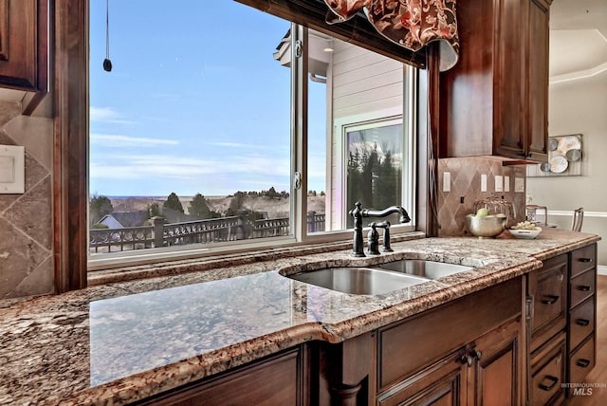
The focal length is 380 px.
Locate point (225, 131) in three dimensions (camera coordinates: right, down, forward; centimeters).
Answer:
(-33, -30, 160)

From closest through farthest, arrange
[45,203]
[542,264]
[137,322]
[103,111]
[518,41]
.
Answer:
[137,322] < [45,203] < [103,111] < [542,264] < [518,41]

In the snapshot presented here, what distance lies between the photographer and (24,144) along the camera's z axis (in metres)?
1.00

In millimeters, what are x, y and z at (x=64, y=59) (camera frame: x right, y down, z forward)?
(-649, -390, 1032)

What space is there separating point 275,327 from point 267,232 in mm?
965

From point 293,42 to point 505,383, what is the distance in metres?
1.69

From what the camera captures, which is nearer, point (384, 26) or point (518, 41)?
point (384, 26)

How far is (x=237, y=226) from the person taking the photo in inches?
64.5

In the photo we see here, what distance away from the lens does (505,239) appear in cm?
238

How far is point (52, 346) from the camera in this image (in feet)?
2.27

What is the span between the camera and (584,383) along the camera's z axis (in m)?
2.42

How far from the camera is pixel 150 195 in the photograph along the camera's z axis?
1383mm

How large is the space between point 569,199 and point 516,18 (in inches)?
173

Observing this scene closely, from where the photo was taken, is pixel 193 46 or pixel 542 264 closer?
pixel 193 46

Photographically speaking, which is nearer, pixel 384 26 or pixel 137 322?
pixel 137 322

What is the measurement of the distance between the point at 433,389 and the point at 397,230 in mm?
1251

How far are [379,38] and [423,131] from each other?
25.9 inches

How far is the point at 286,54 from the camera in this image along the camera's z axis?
5.88ft

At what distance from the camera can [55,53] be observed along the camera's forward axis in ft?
3.36

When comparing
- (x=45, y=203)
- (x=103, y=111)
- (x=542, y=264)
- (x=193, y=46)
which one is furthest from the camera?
(x=542, y=264)

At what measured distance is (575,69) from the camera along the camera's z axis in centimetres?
548

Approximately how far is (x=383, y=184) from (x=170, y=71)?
5.03ft

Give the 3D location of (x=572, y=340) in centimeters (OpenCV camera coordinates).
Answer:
(155, 79, 220)
